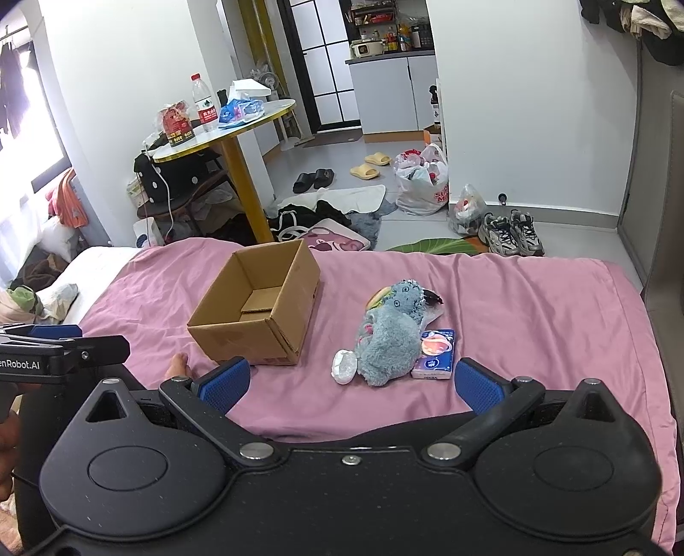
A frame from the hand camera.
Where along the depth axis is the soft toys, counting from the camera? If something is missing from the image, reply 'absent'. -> 38.0cm
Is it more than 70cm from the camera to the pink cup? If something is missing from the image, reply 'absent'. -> absent
